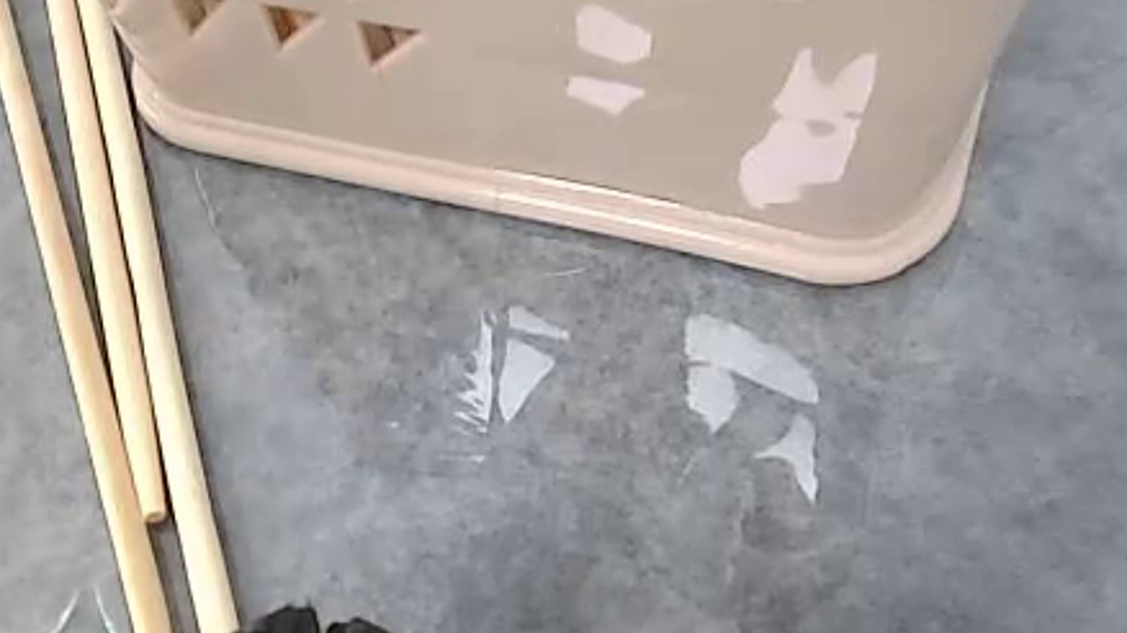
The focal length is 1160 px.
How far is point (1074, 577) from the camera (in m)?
0.16
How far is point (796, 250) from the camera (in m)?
0.18
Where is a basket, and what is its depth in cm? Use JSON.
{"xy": [714, 47], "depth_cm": 15.0}
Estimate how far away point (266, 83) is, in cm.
19.3
